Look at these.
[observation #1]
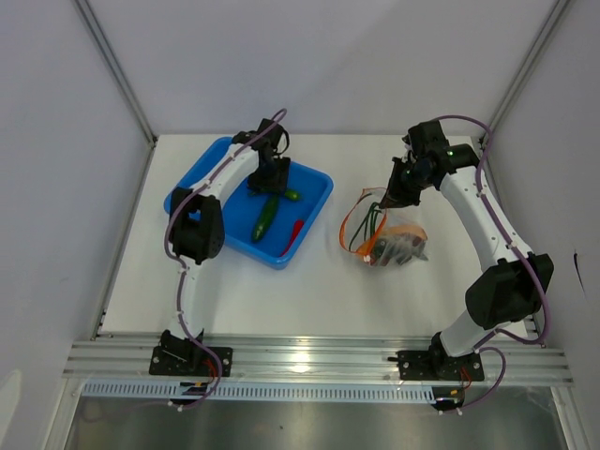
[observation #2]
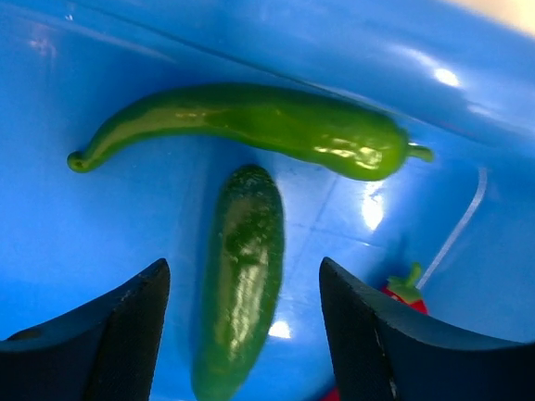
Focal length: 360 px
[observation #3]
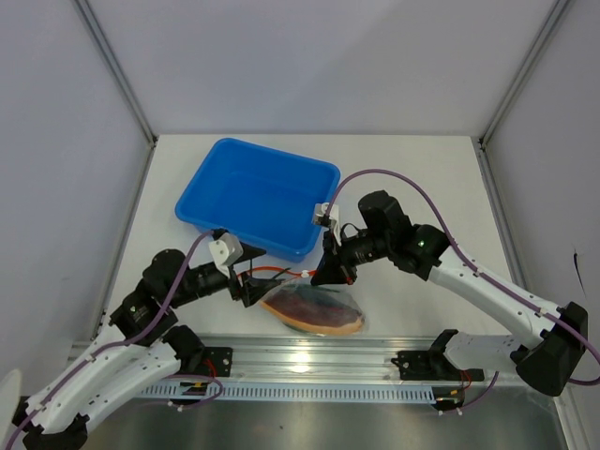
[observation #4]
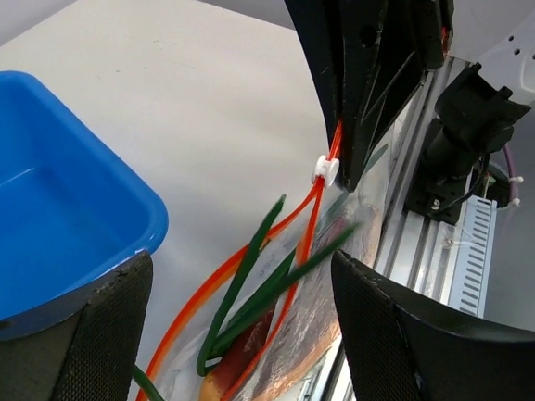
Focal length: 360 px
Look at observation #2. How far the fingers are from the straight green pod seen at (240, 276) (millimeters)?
32 millimeters
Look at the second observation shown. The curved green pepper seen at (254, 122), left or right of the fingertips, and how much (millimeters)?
right by 6 millimeters
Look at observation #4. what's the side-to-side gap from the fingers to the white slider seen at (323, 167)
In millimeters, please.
right by 41 millimeters
